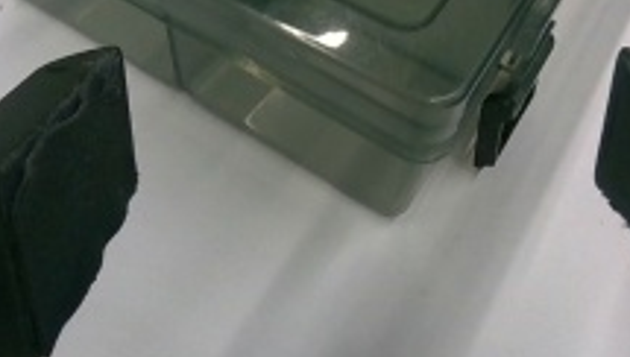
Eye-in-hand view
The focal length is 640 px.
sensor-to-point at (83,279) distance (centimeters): 8.6
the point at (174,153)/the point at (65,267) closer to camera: point at (65,267)
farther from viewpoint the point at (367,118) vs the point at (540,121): point at (540,121)
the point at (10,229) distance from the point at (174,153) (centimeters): 8.8
